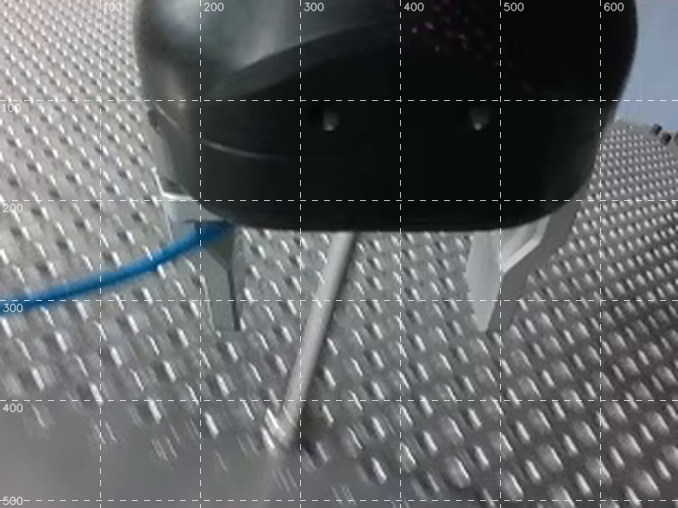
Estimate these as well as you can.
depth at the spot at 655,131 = 81 centimeters.
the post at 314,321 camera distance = 21 centimeters.
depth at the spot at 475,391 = 28 centimeters.
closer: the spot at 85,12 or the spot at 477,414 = The spot at 477,414.
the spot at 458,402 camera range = 27 centimeters.
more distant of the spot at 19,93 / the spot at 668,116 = The spot at 668,116.
